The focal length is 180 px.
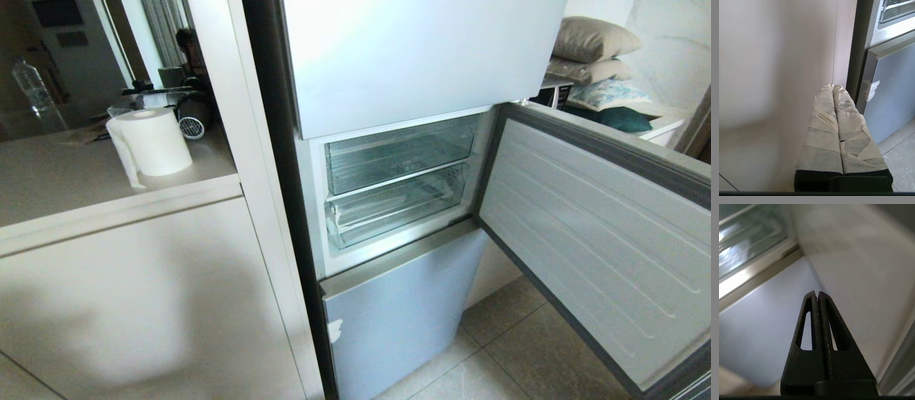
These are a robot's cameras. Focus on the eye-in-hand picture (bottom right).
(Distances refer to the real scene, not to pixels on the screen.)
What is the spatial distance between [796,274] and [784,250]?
10.3 cm

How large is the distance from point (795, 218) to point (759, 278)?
0.25 metres

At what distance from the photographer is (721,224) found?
516mm

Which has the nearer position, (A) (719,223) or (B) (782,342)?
(A) (719,223)

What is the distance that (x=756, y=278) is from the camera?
0.66 metres

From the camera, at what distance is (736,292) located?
0.63 metres

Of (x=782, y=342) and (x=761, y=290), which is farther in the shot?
(x=782, y=342)

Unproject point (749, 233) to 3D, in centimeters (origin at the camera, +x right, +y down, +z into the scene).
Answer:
(-23.5, -23.8, 59.3)

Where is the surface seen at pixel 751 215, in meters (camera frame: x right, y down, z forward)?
(-0.215, -0.284, 0.564)

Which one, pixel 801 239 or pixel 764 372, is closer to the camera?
pixel 801 239

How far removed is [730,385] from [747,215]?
0.93m

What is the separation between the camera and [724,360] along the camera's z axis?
723 millimetres

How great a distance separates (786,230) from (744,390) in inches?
40.40

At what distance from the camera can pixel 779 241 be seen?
27.03 inches

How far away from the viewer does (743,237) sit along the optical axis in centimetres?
58.8

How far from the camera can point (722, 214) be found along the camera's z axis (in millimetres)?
503

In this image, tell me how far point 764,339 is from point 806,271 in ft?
1.23

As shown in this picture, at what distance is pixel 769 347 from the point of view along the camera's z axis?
2.865 ft

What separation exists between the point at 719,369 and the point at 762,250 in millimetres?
647

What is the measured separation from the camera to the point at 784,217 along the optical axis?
645 millimetres

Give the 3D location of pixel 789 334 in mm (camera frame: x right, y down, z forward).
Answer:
(-146, 170, 918)
